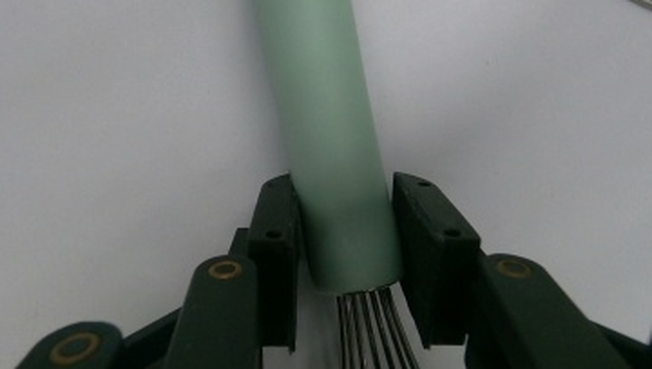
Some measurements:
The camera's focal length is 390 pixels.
Input: Give the depth of point column 493, row 149 relative to the camera. Give it in cm.
Output: Approximately 12.1 centimeters
Input: Work out how far point column 15, row 93 is from point column 421, row 179. Give it in cm.
Output: Approximately 10.9 centimeters
Input: What's farther from the viewpoint: point column 631, row 306 or point column 29, row 223?
Output: Point column 631, row 306
Input: the depth at point column 15, row 93, in cm?
Output: Approximately 10.1 centimeters
